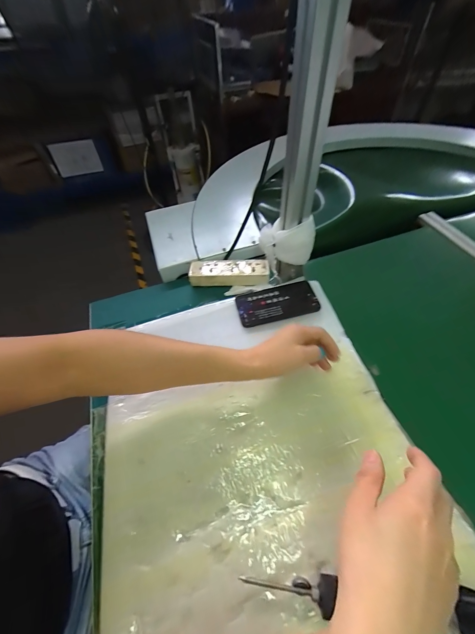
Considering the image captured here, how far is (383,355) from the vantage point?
0.770 m

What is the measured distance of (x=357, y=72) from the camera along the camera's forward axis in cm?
146.0

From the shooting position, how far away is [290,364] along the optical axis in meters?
0.350

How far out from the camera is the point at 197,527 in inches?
12.61

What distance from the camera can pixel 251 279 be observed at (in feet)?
1.807

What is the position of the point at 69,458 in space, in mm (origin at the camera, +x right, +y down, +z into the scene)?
(-285, 240, 443)

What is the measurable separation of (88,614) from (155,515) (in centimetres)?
16.5

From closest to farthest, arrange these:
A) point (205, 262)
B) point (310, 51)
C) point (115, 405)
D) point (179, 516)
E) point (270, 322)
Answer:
1. point (310, 51)
2. point (179, 516)
3. point (115, 405)
4. point (270, 322)
5. point (205, 262)

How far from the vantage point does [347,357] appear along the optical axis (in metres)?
0.435

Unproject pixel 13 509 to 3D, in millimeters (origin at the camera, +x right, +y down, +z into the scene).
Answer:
(-283, 243, 331)

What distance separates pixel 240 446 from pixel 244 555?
0.375 feet

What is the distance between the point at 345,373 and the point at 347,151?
36.48 inches

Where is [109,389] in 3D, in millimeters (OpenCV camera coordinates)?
(-161, 91, 330)

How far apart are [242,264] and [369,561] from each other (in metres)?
0.480

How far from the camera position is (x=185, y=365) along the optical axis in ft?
1.136

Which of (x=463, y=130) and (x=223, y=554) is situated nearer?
(x=223, y=554)

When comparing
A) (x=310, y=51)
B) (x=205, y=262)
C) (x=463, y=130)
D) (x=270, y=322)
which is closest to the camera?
(x=310, y=51)

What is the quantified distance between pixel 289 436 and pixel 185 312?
29.3cm

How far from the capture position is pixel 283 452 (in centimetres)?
36.3

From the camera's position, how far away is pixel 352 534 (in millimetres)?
192

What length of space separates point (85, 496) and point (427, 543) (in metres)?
0.452
